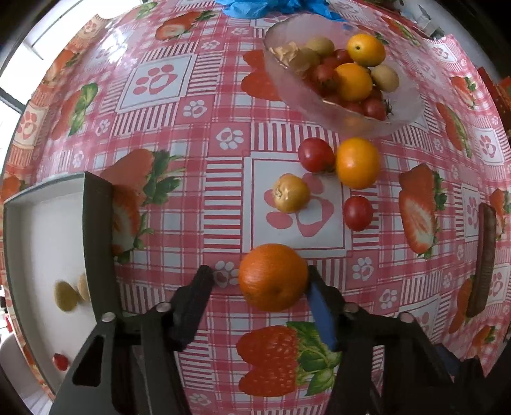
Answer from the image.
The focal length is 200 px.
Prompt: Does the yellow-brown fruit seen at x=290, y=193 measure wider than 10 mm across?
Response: yes

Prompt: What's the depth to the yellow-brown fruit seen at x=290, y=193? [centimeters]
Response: approx. 11.4 cm

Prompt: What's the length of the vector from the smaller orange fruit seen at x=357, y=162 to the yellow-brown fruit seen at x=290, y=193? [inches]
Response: approx. 1.9 in

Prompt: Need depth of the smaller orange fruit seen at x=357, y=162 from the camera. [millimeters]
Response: approx. 108 mm

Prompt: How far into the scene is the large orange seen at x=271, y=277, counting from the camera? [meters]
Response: approx. 0.094 m

